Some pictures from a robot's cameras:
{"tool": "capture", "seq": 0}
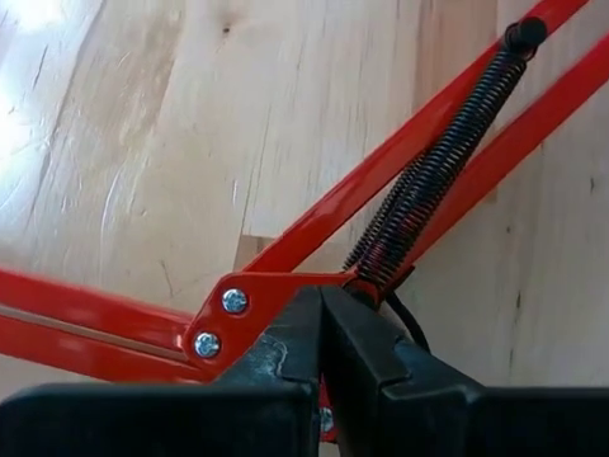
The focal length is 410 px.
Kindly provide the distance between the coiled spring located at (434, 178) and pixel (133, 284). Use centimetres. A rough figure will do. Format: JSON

{"result_cm": 11}

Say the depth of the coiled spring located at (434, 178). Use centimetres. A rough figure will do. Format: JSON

{"result_cm": 12}

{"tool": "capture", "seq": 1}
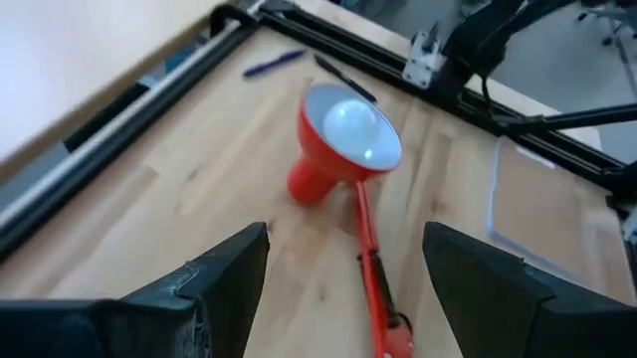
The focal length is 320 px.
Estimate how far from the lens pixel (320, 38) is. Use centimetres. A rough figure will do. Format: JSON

{"result_cm": 60}

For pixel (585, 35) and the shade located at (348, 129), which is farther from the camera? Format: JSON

{"result": "pixel (585, 35)"}

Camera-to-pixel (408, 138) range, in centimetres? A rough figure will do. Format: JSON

{"result_cm": 54}

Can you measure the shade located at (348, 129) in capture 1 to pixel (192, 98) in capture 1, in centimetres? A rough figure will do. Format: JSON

{"result_cm": 27}

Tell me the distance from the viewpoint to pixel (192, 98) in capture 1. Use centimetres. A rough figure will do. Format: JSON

{"result_cm": 47}

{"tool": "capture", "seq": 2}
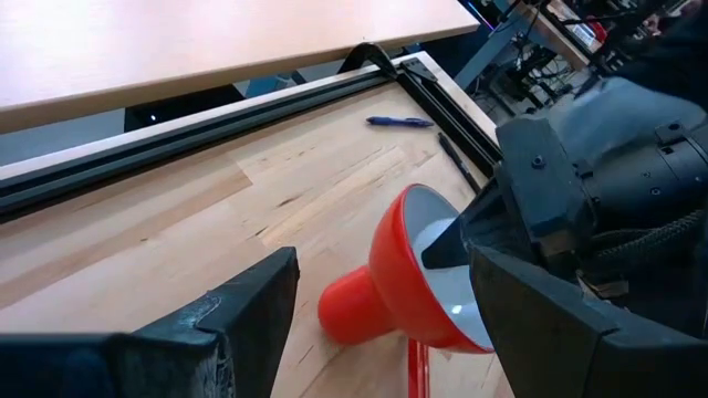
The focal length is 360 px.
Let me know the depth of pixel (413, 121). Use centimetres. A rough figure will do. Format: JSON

{"result_cm": 56}

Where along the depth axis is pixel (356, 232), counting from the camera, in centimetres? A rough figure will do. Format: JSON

{"result_cm": 39}

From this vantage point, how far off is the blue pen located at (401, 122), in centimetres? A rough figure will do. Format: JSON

{"result_cm": 55}

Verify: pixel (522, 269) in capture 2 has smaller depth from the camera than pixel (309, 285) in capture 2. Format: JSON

{"result": true}

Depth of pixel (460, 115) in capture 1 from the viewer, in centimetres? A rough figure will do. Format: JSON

{"result_cm": 60}

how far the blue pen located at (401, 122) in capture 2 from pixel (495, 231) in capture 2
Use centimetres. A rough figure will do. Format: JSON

{"result_cm": 38}

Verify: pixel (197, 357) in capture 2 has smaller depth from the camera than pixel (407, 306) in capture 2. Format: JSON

{"result": true}

